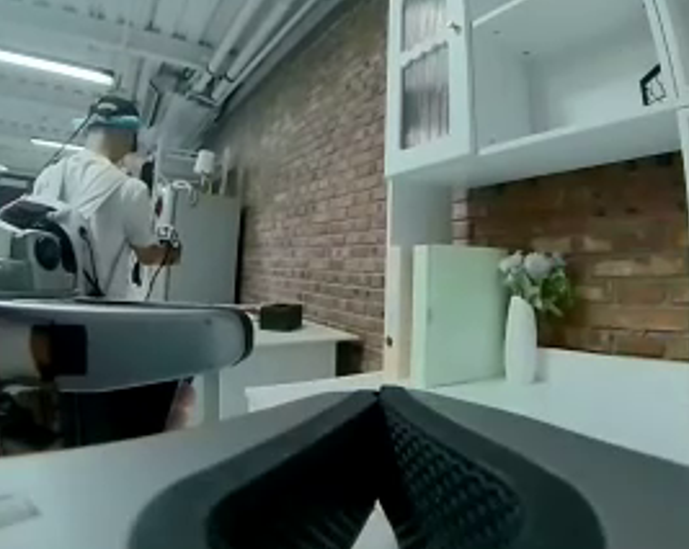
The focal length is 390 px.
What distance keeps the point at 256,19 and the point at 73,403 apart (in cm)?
274.4

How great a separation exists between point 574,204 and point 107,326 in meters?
1.003

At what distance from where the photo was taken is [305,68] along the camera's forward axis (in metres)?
2.301

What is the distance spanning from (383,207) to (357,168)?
29.1 centimetres

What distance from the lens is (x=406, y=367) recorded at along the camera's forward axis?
37.13 inches

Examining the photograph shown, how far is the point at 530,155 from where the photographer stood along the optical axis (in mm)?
750

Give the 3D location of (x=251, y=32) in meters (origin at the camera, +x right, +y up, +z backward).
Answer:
(-0.684, 1.662, -2.389)

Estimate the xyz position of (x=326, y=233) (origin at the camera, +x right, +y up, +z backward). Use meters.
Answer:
(-0.092, 0.203, -1.944)

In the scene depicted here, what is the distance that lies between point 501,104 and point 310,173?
142.2 centimetres

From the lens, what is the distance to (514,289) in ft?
2.902

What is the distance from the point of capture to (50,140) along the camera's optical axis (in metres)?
4.453

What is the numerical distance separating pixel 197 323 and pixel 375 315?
144.4 cm

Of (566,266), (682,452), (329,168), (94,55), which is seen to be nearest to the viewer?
(682,452)

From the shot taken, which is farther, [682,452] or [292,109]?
[292,109]

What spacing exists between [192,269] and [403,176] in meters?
2.254

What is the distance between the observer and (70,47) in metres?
3.021

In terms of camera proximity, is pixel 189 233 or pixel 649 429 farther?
pixel 189 233

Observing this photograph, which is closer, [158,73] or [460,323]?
[460,323]

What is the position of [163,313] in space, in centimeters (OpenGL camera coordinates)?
(-6.8, -1.6, -14.4)

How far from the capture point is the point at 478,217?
1.133m

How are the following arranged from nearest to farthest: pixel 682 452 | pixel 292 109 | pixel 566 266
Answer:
pixel 682 452 < pixel 566 266 < pixel 292 109

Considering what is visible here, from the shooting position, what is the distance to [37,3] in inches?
95.01

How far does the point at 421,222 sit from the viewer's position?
1065 mm
